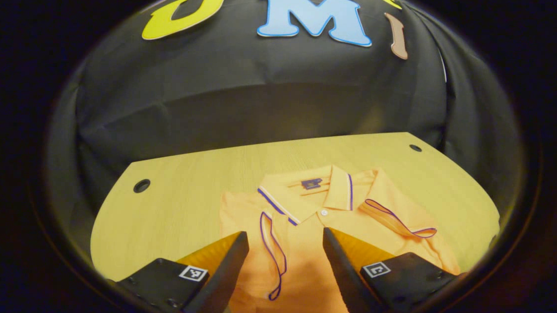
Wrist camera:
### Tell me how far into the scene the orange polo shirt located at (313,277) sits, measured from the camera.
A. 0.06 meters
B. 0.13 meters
B

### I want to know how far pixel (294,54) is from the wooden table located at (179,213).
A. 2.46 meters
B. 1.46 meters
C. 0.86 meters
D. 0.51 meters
D

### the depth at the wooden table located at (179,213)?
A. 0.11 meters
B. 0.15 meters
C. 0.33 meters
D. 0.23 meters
D

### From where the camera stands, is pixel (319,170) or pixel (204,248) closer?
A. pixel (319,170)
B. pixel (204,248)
B

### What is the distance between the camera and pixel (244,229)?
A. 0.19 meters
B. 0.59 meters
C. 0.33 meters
A

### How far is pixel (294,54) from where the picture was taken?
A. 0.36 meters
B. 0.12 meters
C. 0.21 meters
A

